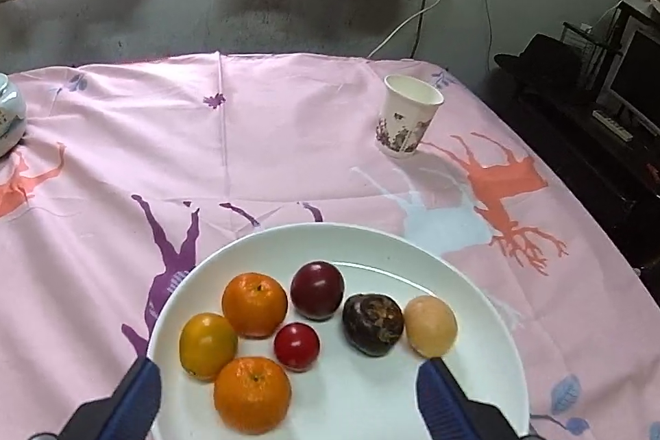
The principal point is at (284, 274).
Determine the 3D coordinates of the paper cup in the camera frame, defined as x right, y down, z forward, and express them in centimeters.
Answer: (13.4, -15.8, 42.4)
